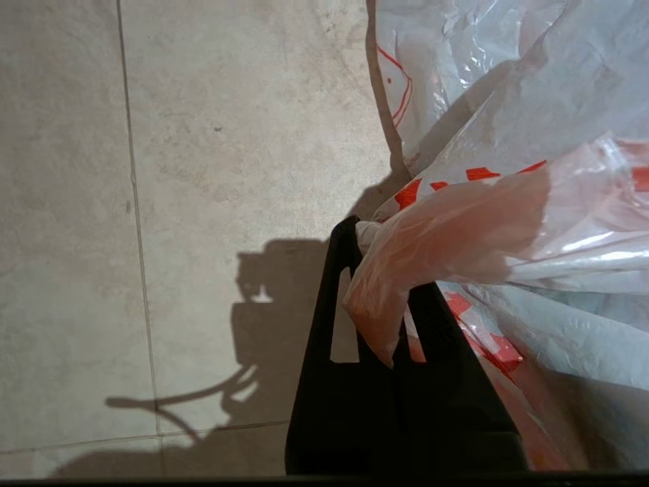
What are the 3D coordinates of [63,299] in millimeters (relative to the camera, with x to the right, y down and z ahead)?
(-223, 48, 373)

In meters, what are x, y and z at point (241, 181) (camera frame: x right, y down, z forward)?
(-0.072, -0.053, 0.377)

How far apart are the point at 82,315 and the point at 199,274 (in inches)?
4.14

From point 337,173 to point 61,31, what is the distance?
0.27 metres

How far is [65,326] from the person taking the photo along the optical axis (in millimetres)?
372

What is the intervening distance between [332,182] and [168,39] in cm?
19.0

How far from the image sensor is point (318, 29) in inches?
15.08

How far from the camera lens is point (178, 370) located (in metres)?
0.37

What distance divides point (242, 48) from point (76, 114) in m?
0.15

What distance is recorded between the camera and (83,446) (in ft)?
1.20

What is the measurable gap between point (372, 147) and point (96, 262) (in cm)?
25.6

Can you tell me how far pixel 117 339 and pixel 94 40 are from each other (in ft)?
0.86

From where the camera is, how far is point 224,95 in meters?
0.38

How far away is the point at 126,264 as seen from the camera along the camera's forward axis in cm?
37.4

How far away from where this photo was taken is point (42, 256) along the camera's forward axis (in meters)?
0.38

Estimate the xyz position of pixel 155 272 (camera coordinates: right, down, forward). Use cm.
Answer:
(-14.4, 2.5, 37.4)

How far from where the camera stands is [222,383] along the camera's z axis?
36.9 cm

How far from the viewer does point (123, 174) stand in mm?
378
